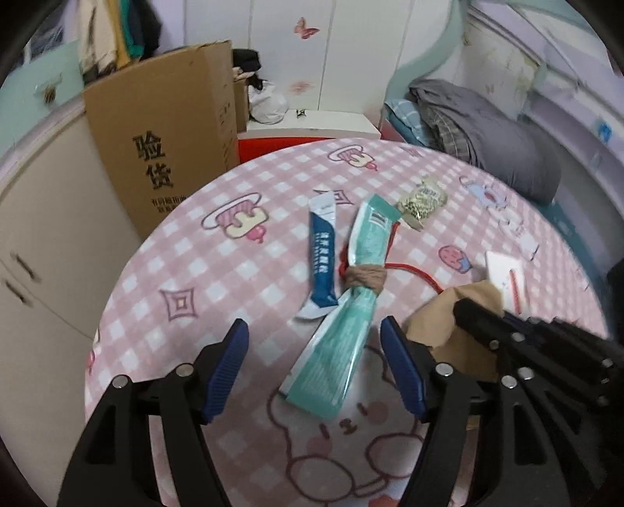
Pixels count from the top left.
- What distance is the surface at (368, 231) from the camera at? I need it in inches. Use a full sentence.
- The distance between the lens and the surface at (368, 231) is 6.0 in.
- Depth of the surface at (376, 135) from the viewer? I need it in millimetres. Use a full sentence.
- From the lens, the surface at (376, 135) is about 1010 mm away.
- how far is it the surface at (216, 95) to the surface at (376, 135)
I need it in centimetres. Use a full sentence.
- As the crow flies, the surface at (216, 95) to the surface at (376, 135) is 76.9 cm.
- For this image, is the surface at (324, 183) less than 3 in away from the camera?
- No.
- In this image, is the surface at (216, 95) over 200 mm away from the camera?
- Yes.
